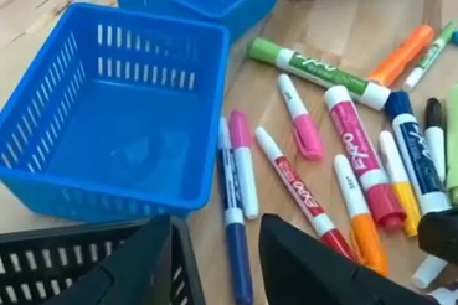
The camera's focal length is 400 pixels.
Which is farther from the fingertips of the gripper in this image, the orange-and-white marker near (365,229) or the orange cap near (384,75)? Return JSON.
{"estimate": "orange cap"}
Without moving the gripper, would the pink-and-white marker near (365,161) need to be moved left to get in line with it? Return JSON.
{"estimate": true}
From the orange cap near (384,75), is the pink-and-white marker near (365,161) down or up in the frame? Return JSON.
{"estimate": "down"}
